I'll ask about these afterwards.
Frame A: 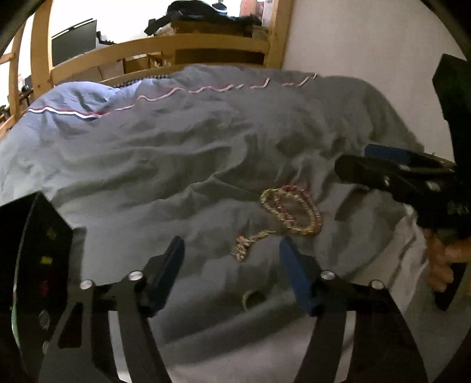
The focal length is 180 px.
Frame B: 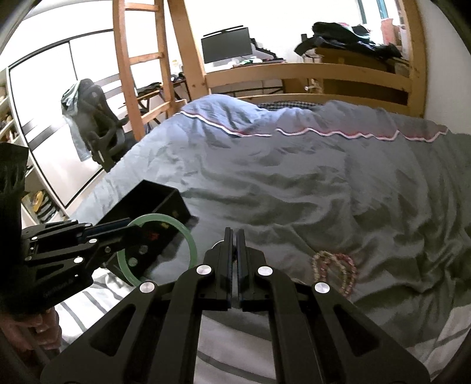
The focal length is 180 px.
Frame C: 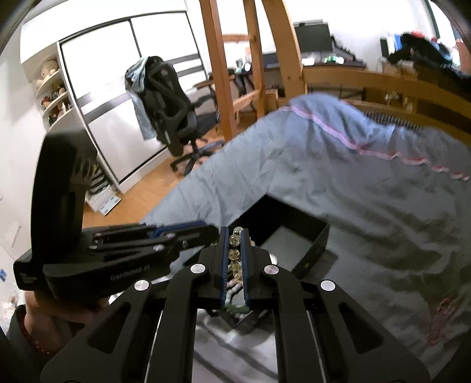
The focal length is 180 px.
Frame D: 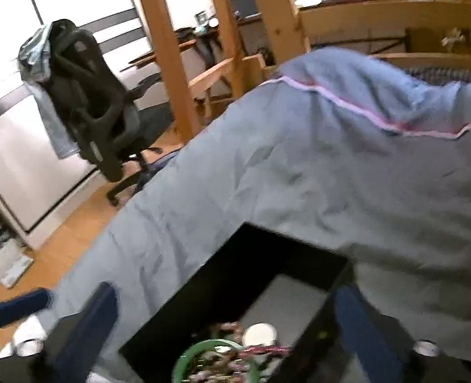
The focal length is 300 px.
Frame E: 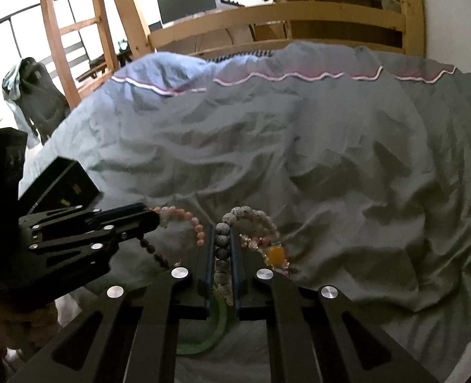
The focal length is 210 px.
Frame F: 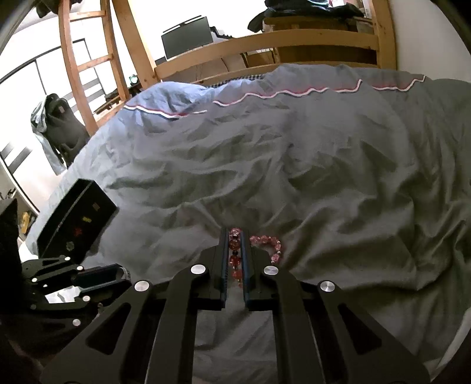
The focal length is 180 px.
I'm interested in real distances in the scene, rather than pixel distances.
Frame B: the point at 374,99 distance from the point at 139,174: 93.0 centimetres.
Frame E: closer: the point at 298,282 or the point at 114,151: The point at 298,282.
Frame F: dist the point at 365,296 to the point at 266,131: 21.4 centimetres.
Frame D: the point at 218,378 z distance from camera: 21.6 centimetres.
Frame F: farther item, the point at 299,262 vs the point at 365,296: The point at 299,262.
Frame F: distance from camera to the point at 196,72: 162.5 centimetres.
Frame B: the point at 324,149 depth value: 36.0 centimetres.
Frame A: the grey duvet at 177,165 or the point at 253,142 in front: The grey duvet at 177,165.
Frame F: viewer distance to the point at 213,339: 10.9 centimetres.
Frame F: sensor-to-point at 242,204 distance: 18.4 centimetres.
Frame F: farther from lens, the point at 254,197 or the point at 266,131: The point at 266,131.
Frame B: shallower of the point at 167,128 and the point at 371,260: The point at 371,260.
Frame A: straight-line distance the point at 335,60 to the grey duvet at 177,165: 81.7 centimetres.
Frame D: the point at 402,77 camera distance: 45.5 centimetres.
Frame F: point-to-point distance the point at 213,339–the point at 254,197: 13.9 centimetres.
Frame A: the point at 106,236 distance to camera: 14.1 centimetres.
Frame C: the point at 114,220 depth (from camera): 138.4 centimetres.
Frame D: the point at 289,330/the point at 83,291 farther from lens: The point at 83,291.
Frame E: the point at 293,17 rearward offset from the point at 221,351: 36.8 centimetres.
